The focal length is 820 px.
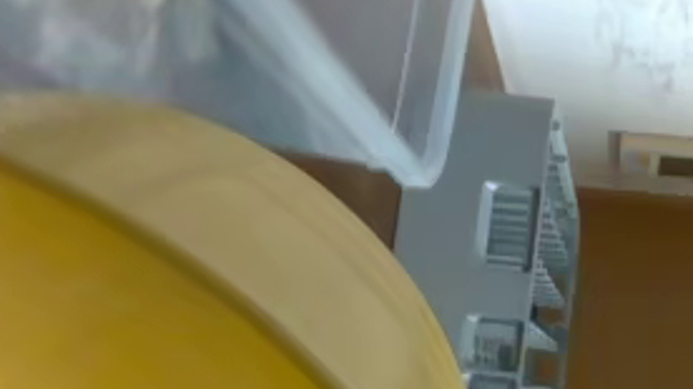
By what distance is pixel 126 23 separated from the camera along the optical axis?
0.828 ft

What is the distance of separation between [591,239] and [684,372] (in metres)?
0.222

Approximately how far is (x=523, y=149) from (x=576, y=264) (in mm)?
533

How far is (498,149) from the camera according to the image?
1.901 feet

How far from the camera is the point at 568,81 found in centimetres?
93.0

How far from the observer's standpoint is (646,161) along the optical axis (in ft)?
3.549

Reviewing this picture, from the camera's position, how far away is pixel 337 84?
17.4 cm

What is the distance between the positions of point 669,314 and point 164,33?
0.951 m

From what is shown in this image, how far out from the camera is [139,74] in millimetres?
263

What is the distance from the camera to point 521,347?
549mm

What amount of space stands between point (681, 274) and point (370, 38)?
3.054ft

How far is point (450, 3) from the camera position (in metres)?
0.252

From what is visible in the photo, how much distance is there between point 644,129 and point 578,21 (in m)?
0.257

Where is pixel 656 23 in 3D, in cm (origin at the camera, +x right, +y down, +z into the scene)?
(30.5, -16.9, 77.9)

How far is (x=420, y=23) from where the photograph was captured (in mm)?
253

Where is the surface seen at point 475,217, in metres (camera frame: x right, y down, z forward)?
(0.093, 0.016, 0.575)

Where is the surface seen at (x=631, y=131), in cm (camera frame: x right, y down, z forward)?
(36.3, -8.2, 100.8)

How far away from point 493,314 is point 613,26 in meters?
0.389
